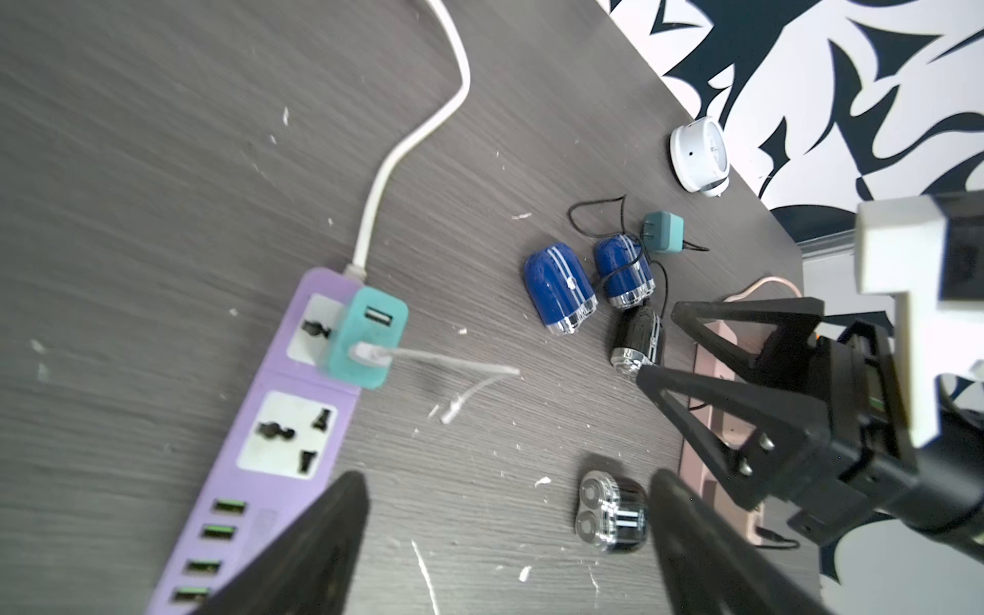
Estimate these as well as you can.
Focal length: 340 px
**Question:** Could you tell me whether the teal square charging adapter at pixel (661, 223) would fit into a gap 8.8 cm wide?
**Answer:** Yep

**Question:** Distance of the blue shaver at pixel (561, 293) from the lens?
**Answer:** Approx. 28.7 cm

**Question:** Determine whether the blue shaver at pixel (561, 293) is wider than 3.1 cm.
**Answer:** Yep

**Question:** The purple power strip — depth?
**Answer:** Approx. 16.1 cm

